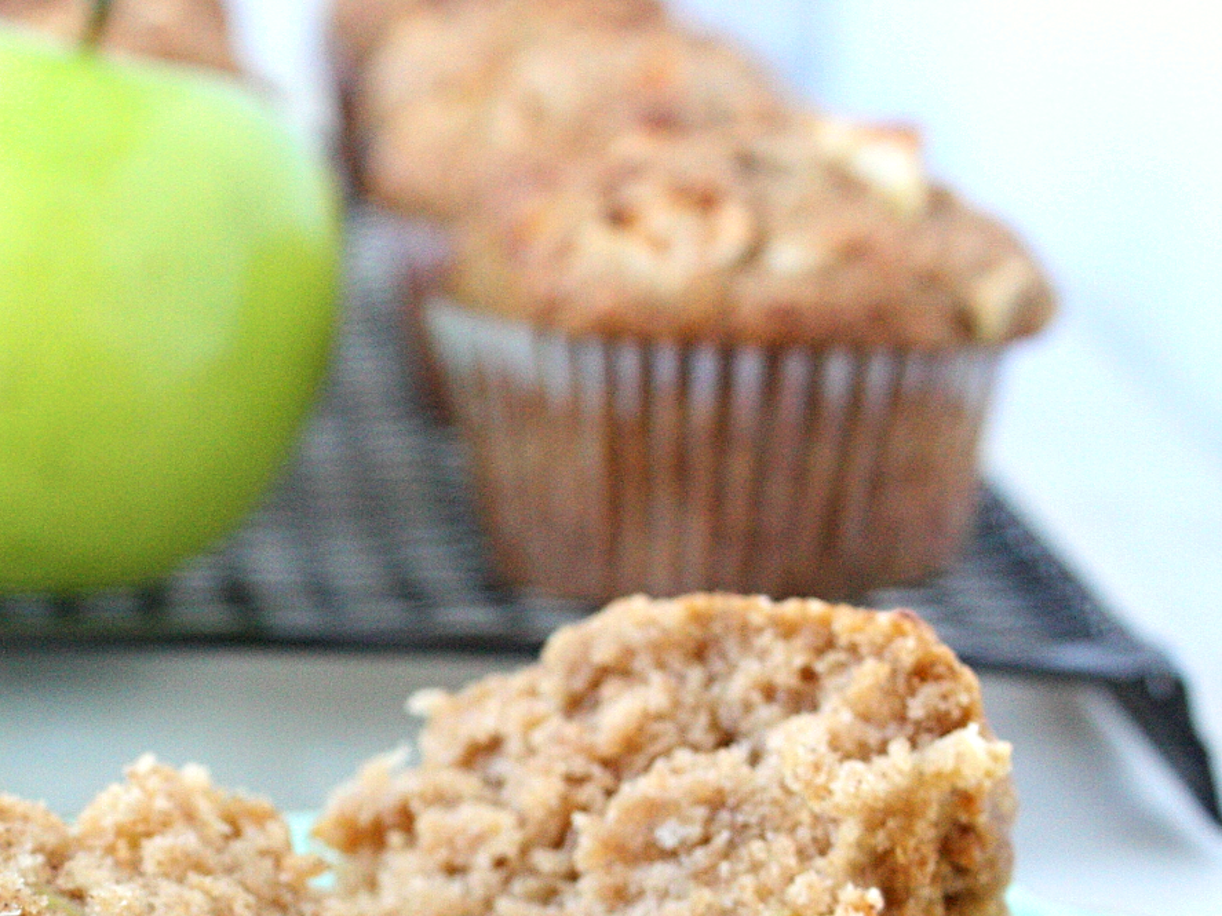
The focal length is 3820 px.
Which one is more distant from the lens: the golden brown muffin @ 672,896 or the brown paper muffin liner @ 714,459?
the brown paper muffin liner

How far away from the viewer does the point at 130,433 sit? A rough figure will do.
477 mm

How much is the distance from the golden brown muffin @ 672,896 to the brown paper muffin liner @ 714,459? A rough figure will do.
167 mm

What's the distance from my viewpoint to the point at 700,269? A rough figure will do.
487 mm

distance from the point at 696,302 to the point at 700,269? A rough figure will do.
5 mm

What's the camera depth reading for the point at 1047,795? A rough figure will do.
461 mm

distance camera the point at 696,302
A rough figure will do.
484 mm

